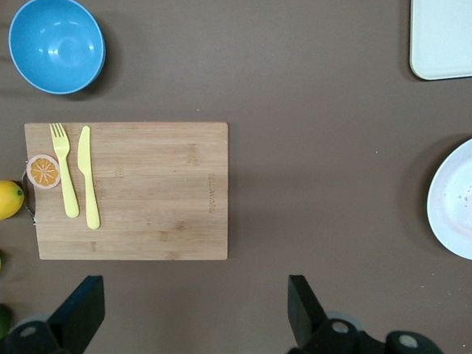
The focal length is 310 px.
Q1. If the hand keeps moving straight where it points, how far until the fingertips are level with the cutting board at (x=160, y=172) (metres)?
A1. 0.358 metres

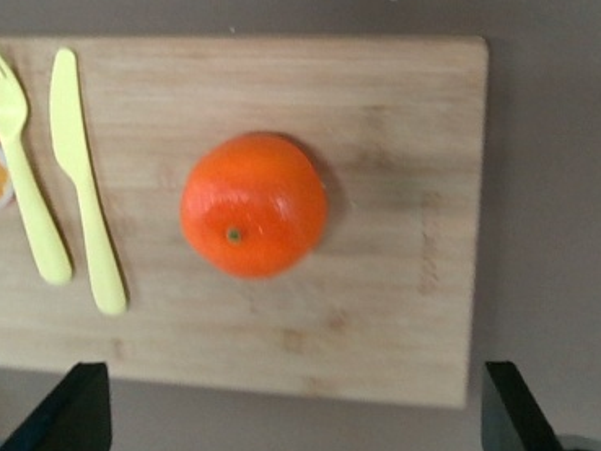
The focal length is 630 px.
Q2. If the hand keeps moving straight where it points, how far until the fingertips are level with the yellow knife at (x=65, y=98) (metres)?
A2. 0.200 metres

